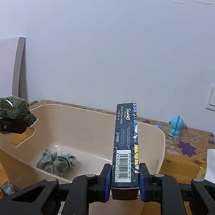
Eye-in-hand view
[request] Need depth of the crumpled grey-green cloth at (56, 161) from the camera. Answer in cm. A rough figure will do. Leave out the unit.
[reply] 35
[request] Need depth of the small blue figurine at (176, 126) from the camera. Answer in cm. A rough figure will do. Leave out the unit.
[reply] 56
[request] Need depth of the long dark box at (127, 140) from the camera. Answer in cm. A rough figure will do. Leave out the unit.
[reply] 14
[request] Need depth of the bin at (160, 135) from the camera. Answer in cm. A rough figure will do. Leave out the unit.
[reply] 34
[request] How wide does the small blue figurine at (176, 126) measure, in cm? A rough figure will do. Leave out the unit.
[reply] 6
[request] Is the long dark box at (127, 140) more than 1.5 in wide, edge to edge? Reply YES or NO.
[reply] NO
